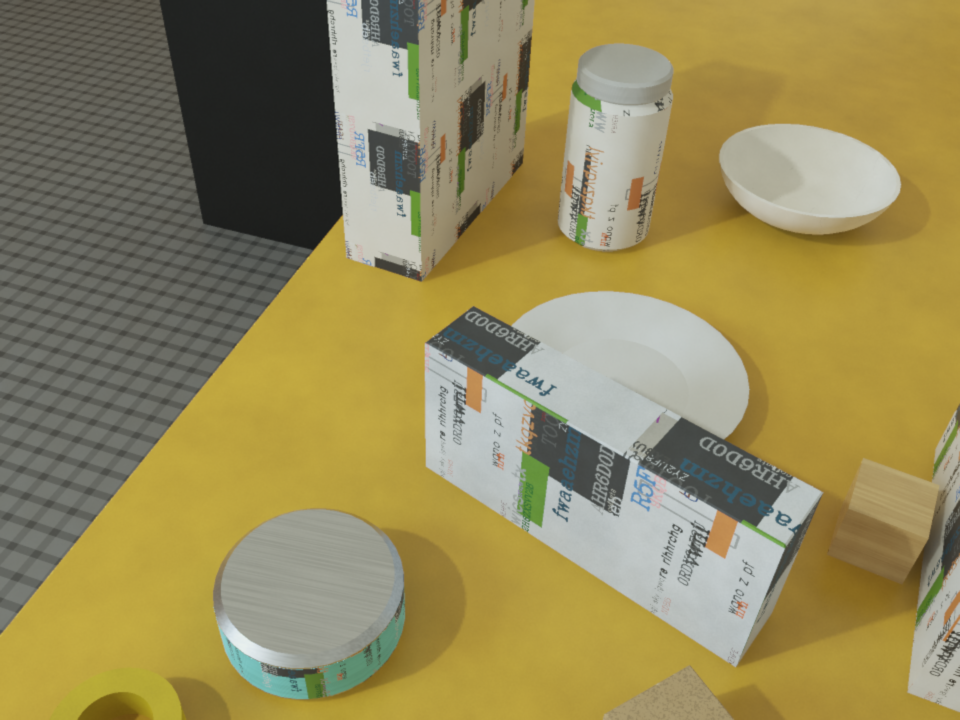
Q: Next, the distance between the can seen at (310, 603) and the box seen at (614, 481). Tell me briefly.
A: About 5.7 in apart.
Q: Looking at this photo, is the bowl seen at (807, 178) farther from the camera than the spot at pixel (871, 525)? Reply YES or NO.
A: YES
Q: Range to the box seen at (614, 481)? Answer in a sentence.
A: The camera is 16.7 in from the box seen at (614, 481).
